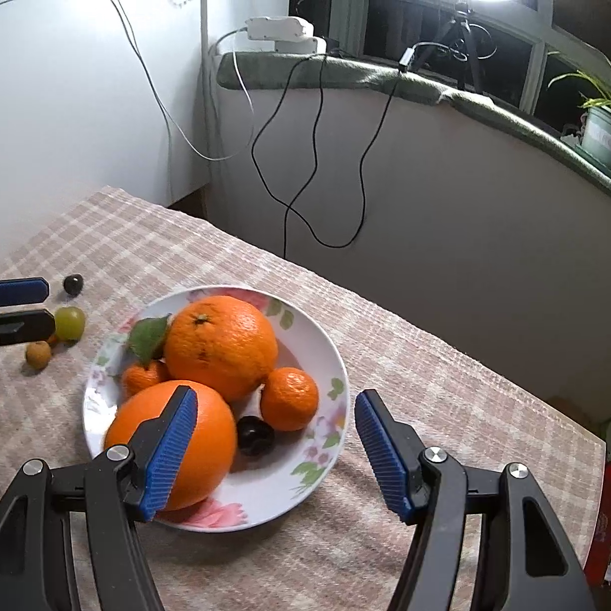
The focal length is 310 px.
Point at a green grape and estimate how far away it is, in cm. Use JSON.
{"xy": [70, 323], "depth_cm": 23.2}
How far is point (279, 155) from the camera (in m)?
0.52
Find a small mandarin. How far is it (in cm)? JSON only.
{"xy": [289, 399], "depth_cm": 16.9}
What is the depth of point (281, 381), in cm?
17.4
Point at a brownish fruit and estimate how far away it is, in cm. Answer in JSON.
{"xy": [39, 355], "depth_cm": 21.4}
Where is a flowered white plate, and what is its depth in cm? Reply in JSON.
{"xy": [322, 344], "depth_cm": 21.3}
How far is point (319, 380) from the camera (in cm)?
20.1
